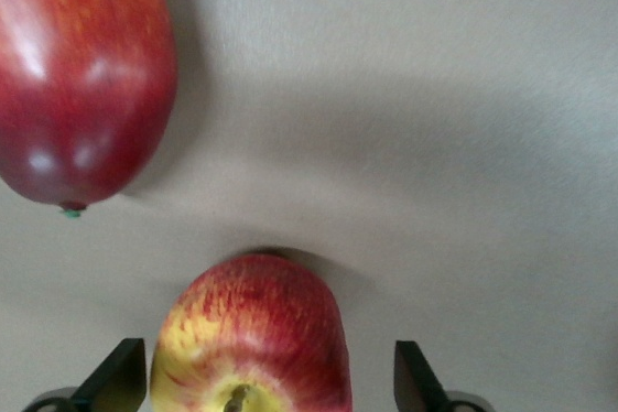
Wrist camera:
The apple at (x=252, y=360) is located 3.9 cm from the end effector's fingertips.
